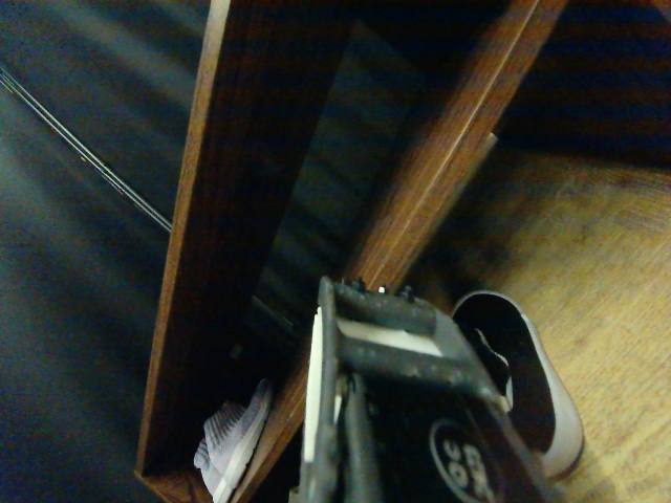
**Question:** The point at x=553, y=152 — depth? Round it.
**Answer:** About 0.26 meters.

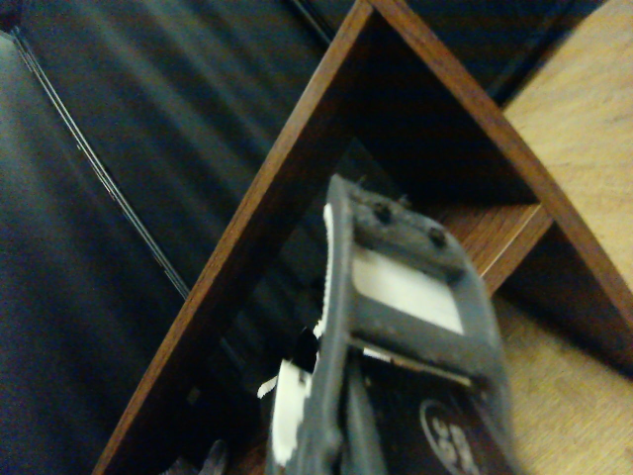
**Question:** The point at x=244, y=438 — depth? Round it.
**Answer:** About 0.31 meters.

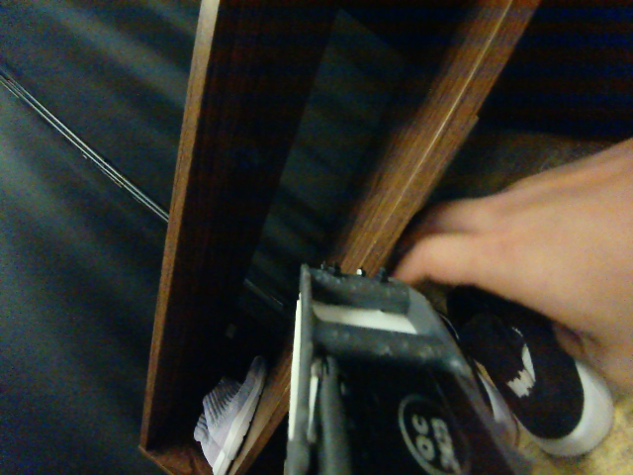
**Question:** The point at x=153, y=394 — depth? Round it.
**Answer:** About 0.28 meters.

